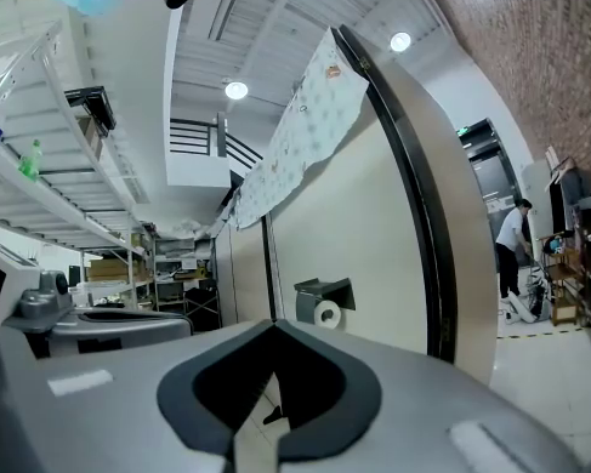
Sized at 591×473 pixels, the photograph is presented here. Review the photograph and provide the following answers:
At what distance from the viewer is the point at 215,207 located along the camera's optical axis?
3.37 meters

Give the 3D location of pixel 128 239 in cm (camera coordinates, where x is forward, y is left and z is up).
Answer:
(157.9, 187.3, -4.9)

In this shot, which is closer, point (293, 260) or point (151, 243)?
point (293, 260)

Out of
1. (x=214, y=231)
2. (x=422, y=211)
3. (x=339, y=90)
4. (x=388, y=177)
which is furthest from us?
(x=214, y=231)

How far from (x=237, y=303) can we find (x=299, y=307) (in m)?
1.33

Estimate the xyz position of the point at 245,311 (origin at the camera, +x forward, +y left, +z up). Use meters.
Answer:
(1.469, 0.416, -0.643)

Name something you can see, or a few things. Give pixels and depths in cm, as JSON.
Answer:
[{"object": "holder", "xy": [322, 289], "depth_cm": 47.9}]

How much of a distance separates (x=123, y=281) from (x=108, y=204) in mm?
827

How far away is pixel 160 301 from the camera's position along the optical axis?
2742mm

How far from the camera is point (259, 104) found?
14.130ft

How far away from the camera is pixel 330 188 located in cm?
56.2

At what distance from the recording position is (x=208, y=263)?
10.617ft

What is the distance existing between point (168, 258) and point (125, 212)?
1.57 m

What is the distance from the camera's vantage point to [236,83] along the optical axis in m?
3.22

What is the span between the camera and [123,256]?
1.51 metres

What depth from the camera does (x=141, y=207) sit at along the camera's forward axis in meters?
2.85

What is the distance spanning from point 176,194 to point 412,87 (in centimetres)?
324.6

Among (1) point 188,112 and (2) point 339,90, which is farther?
(1) point 188,112
